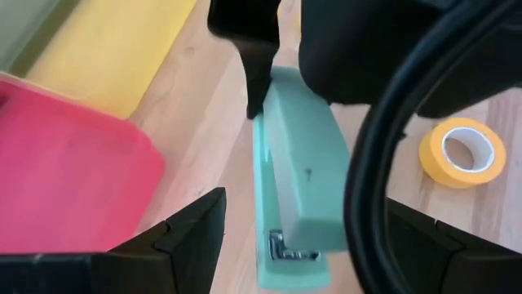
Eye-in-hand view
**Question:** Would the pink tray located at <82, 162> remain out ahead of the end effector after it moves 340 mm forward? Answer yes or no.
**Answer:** No

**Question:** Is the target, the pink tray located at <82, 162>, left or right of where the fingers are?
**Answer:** Left, as far as I can tell.

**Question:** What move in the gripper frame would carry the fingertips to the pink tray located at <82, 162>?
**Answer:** You'd move 213 mm left, 58 mm down and 174 mm forward.

